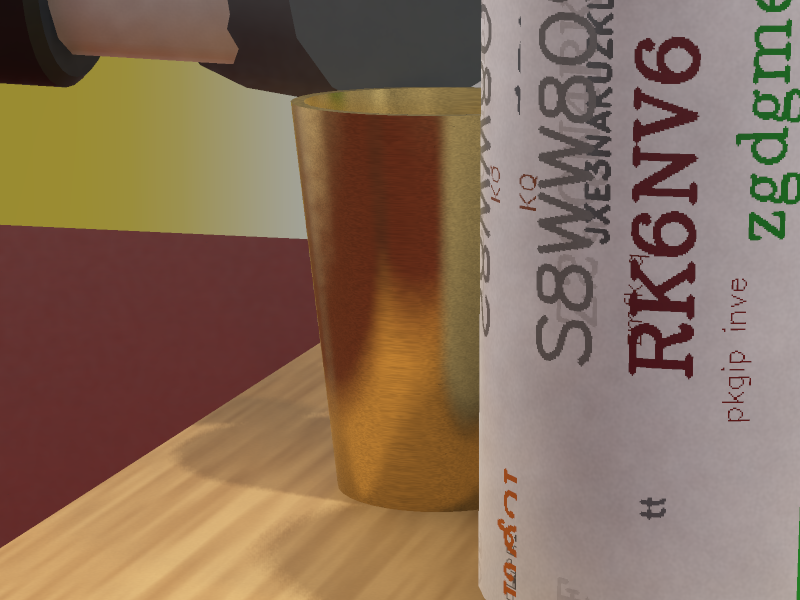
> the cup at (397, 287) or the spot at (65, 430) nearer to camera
The cup at (397, 287)
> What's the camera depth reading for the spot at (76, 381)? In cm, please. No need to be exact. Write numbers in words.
Three hundred eighty-nine centimetres
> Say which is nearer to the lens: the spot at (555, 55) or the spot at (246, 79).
The spot at (555, 55)
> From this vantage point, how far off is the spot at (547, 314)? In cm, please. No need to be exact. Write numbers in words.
Thirty-eight centimetres
